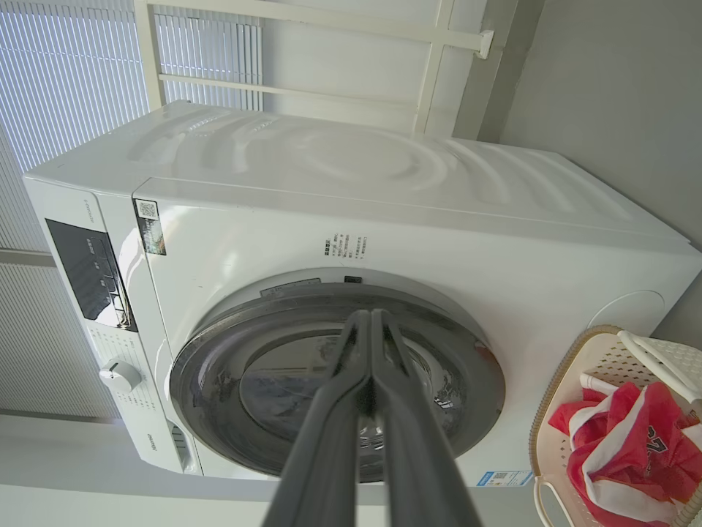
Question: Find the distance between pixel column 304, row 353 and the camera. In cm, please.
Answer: 47.9

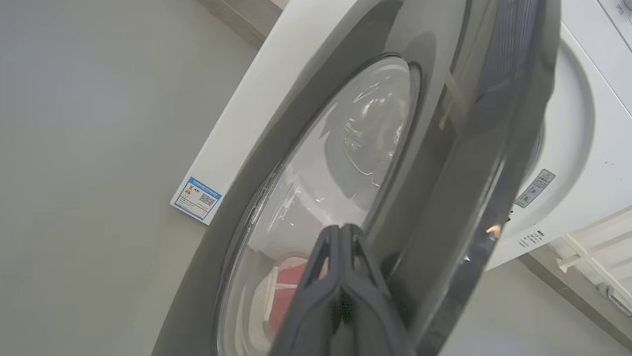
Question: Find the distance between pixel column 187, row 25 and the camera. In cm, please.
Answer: 103.5

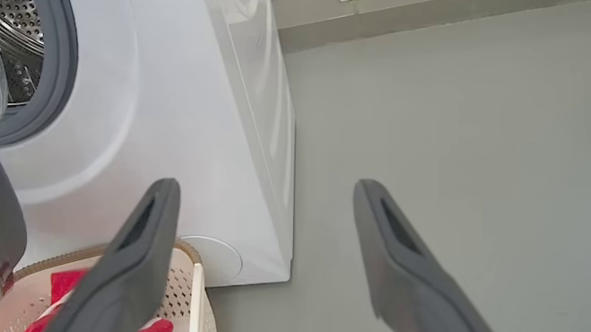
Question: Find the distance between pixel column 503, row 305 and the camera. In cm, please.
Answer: 56.1

